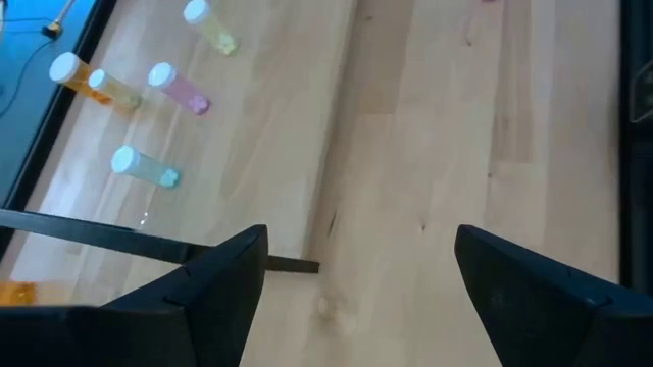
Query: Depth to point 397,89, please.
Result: 35.2 centimetres
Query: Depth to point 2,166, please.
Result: 50.9 centimetres
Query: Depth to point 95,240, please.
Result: 18.0 centimetres
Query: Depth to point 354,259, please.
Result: 31.2 centimetres
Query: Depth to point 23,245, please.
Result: 46.2 centimetres
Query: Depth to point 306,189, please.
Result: 30.0 centimetres
